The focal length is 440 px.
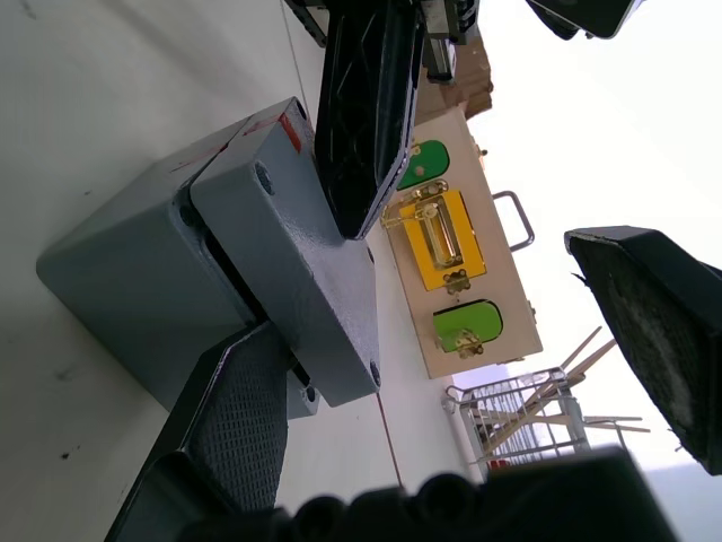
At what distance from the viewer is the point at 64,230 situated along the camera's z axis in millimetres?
100

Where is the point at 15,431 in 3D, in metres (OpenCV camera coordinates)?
(-0.062, 0.029, 0.078)

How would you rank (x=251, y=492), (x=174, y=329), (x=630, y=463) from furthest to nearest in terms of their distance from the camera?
1. (x=174, y=329)
2. (x=251, y=492)
3. (x=630, y=463)

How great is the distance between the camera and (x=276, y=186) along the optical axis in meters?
0.092

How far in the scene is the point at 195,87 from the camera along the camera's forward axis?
17.9 cm

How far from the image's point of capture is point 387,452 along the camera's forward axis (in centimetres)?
26.8

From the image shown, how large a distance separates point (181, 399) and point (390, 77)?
0.312 feet

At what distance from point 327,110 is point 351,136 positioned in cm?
1.0

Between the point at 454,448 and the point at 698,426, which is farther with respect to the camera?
the point at 454,448

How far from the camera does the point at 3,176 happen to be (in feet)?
0.299

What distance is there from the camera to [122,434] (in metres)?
0.097

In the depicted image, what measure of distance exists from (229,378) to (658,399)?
7.4 cm

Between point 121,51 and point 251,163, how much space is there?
0.306ft

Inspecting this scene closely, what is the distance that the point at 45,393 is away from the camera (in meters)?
0.085

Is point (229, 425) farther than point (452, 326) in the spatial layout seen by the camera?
No

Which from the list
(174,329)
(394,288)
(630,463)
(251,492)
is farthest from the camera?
(394,288)

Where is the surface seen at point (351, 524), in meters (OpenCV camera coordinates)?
(-0.001, 0.032, 0.055)

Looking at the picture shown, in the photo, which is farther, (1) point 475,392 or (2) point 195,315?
(1) point 475,392

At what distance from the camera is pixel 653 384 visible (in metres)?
0.076

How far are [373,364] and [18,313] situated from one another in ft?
0.250

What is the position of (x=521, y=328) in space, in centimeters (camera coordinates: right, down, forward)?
(17.6, 6.6, 48.9)

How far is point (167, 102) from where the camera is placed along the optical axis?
157 mm
